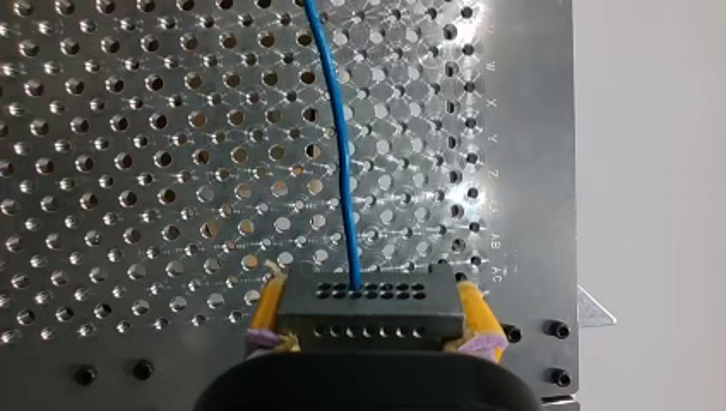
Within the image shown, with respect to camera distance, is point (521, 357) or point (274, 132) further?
point (521, 357)

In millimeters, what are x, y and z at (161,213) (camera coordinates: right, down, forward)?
(-110, -4, 280)

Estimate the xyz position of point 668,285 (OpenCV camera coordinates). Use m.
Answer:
(0.197, 0.042, 0.336)

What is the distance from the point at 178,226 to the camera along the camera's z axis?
0.282m

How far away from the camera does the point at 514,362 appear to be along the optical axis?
1.019ft

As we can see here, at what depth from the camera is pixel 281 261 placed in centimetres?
29.0

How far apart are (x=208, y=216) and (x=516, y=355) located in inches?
7.77

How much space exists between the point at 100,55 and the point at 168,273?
119 mm

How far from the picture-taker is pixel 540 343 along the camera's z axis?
0.311 meters

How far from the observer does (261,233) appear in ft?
0.942

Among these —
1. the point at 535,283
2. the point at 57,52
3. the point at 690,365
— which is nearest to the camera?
the point at 57,52

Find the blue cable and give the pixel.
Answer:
[343,146]

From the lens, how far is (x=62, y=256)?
0.277 metres

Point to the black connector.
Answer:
(368, 314)

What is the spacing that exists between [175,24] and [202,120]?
5.1 cm

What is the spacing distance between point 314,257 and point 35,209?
149 mm

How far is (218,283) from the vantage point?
0.287 meters

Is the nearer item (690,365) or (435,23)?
(435,23)

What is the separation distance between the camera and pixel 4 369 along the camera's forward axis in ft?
0.918
